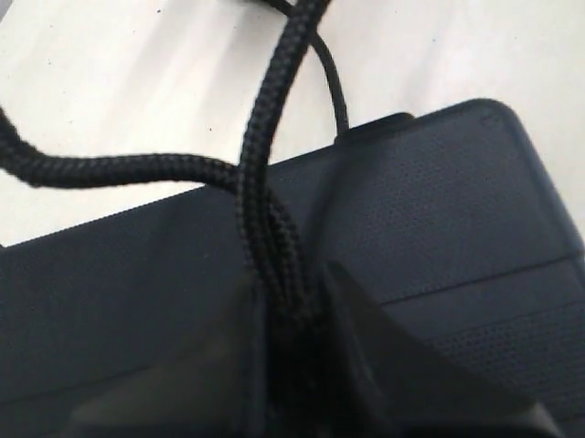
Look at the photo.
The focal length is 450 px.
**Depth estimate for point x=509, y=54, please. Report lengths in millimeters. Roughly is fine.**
225

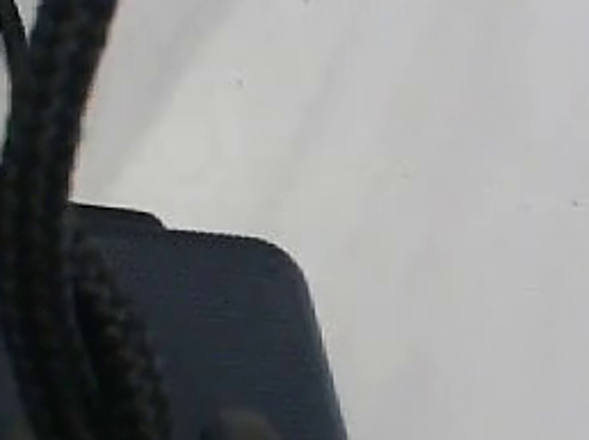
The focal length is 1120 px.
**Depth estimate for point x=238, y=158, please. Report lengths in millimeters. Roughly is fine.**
346

